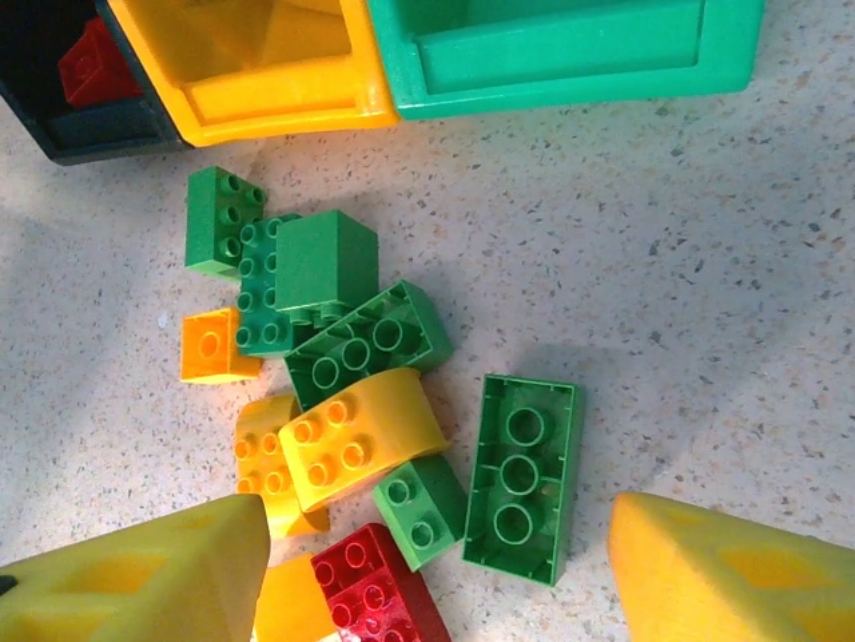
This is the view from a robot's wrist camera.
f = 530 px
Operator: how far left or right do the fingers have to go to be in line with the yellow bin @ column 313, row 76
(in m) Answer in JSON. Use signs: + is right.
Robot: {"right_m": -0.049}
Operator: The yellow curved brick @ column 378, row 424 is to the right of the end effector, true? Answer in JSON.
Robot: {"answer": false}
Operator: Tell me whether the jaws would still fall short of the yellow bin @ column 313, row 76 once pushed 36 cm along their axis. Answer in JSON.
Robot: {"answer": false}
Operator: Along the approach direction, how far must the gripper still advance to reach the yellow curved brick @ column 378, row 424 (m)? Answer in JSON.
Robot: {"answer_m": 0.078}
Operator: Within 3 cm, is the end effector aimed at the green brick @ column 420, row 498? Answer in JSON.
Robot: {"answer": false}
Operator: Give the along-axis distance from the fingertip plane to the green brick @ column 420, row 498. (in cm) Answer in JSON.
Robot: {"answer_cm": 6.6}
